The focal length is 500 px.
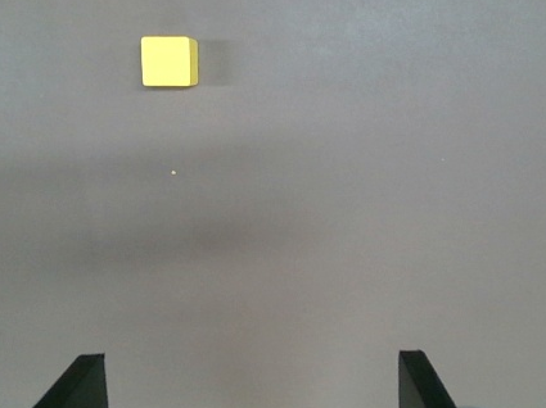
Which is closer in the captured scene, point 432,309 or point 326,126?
point 326,126

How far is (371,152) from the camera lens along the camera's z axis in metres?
0.57

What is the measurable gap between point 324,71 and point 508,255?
1.027ft

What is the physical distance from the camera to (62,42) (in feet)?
1.82

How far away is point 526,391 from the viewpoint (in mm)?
639

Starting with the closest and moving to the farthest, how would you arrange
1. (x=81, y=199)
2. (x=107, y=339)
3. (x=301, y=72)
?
(x=301, y=72) → (x=81, y=199) → (x=107, y=339)

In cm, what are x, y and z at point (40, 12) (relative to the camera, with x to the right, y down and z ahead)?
(-25.8, -21.4, 54.6)

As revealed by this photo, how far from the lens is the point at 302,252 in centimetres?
60.5

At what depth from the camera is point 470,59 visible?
539mm

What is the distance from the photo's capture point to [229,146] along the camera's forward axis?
0.58 m

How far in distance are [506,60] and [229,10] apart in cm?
31.3

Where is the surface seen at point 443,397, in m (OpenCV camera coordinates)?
(0.042, 0.048, 0.124)

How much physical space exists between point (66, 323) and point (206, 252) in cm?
20.7

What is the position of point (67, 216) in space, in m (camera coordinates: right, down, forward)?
(-0.248, 0.014, 0.606)

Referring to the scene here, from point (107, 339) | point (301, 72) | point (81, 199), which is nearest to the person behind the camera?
point (301, 72)

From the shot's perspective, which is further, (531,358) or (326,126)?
(531,358)

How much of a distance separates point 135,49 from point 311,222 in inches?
11.13

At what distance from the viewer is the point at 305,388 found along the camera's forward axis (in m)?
0.65

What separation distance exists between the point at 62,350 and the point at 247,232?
29.0cm

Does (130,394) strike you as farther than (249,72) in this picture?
Yes

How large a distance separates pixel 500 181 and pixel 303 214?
0.23 meters

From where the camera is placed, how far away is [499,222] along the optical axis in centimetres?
58.4

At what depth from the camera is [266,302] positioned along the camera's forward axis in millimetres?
623
